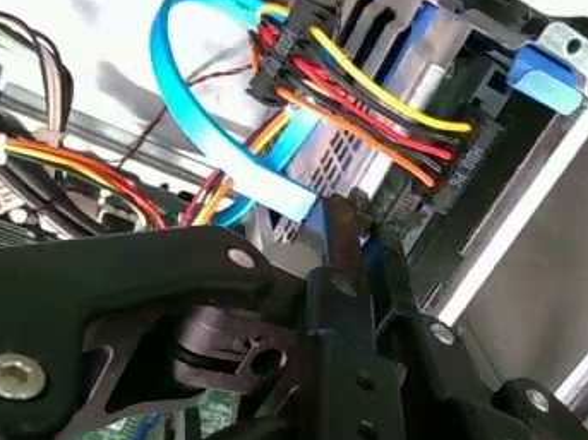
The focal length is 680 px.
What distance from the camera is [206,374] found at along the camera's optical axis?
0.108m

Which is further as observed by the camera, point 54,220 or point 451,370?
point 54,220

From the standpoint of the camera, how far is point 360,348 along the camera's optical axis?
9.7 cm

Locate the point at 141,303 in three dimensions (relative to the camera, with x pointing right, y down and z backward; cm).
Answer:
(-2.1, 1.2, -9.2)

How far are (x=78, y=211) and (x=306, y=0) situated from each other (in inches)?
5.20

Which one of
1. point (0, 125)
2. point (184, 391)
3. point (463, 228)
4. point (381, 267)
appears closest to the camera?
point (184, 391)

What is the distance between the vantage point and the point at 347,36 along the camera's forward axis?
24.6 centimetres

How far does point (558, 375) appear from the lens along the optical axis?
8.79 inches

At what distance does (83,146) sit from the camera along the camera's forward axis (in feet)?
1.034

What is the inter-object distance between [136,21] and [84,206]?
0.082m

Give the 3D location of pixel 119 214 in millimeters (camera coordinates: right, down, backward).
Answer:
(-79, -2, -309)

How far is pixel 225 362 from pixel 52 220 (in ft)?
0.505

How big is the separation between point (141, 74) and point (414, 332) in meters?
0.218

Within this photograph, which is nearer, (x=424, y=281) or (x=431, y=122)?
(x=431, y=122)

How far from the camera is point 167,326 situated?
0.105 meters

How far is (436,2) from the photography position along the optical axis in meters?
0.186

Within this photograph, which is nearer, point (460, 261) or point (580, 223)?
point (460, 261)

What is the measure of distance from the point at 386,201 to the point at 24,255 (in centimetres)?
11.3

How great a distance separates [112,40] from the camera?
11.64 inches

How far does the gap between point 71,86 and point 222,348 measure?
16.7cm

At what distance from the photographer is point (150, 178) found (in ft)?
1.057

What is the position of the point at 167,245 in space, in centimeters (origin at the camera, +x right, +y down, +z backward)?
(-2.0, 0.4, -10.5)

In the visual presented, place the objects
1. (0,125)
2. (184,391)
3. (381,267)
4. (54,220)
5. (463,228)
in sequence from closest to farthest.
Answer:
1. (184,391)
2. (381,267)
3. (463,228)
4. (0,125)
5. (54,220)
